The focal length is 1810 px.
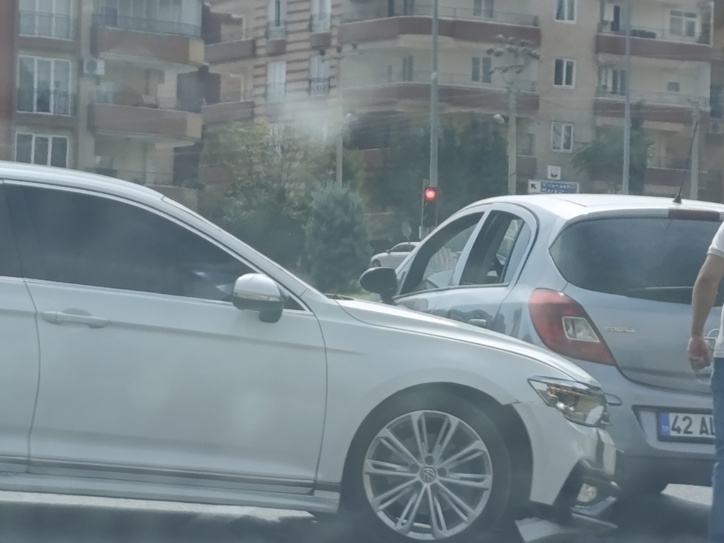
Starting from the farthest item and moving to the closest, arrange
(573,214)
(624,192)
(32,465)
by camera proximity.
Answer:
(624,192), (573,214), (32,465)

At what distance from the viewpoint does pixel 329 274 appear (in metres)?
66.2

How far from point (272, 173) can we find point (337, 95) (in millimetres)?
4849

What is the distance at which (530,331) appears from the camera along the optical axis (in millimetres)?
8458

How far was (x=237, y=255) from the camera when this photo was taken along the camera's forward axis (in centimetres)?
778

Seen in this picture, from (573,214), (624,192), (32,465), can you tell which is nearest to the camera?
(32,465)

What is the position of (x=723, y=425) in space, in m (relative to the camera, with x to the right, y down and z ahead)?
(1.46, 0.62, 7.25)

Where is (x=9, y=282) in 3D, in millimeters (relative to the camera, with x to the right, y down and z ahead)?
(-1434, 43, 7444)

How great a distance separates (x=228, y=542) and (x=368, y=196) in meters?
69.3

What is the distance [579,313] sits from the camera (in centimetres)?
841

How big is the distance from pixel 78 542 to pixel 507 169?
66534 mm

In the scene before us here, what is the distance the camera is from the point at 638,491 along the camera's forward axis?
8.76 metres

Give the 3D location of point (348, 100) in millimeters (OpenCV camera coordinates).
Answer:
(-567, -7246, 76444)

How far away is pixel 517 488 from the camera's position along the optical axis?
7.67m

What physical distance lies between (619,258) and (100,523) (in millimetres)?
2724

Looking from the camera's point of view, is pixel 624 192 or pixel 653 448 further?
pixel 624 192

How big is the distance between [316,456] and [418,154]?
6533 centimetres

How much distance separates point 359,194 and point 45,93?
14.1 m

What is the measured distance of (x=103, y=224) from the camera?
303 inches

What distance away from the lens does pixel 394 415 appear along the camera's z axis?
24.9 ft

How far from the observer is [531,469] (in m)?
7.65

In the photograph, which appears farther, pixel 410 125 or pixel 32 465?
pixel 410 125

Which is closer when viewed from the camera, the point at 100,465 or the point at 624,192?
the point at 100,465
